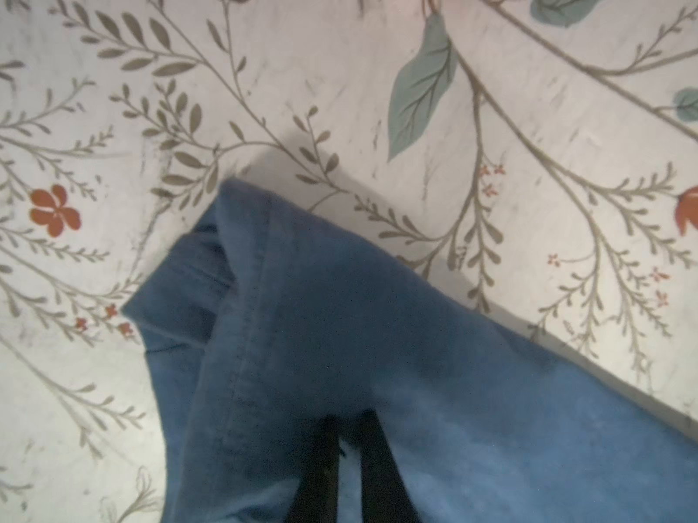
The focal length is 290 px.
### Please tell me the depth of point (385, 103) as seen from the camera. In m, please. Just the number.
0.088

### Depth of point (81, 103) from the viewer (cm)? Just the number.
8.4

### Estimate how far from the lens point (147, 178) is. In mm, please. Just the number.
88

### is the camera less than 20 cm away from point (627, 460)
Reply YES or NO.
YES

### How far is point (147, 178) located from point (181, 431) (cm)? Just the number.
7.5

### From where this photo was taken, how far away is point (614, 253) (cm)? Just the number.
9.6

